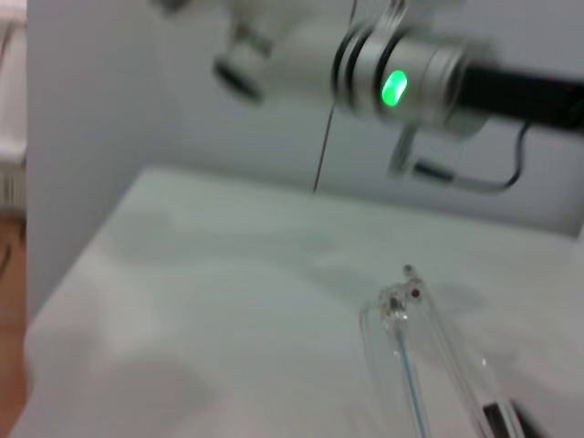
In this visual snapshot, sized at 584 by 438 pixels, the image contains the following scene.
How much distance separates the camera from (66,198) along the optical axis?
0.748 m

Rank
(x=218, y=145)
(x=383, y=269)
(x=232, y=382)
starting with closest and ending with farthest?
(x=232, y=382) → (x=383, y=269) → (x=218, y=145)

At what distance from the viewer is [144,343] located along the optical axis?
1.340 ft

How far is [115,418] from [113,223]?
28.2cm

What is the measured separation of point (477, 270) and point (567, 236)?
0.696 ft

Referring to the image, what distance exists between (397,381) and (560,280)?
34.7cm

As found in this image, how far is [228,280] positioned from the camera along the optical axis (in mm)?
522

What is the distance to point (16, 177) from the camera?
1.708 metres

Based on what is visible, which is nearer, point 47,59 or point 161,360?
point 161,360

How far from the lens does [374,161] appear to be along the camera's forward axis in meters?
0.737

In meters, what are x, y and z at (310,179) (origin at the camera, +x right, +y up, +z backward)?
(0.017, 0.056, -0.744)

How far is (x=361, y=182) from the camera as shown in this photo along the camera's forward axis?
748 mm

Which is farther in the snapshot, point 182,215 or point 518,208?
point 518,208

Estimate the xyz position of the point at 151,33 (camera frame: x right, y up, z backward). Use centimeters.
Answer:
(-17.5, 22.5, -66.6)

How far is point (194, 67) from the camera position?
2.241ft

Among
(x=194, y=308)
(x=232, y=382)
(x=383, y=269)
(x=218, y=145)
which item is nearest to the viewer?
(x=232, y=382)

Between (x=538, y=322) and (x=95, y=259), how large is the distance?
44.2 centimetres

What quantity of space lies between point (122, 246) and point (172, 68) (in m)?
0.256

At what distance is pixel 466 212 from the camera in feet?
2.522

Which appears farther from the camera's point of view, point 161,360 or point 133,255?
point 133,255

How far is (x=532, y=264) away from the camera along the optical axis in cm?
70.6

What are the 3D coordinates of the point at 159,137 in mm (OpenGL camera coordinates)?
(-179, 108, -716)

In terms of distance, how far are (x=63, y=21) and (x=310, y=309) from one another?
45.7 cm
